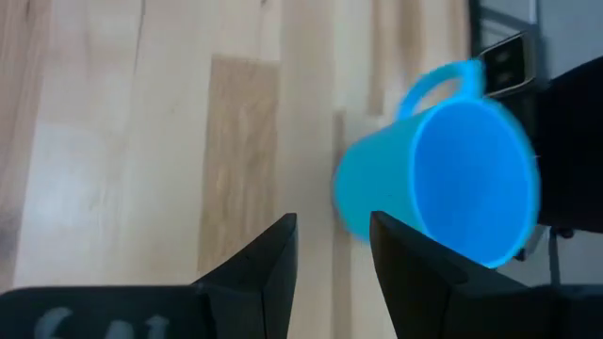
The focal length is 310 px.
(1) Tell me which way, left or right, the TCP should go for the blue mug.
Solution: right
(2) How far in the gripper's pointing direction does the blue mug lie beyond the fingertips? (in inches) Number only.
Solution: 3.9
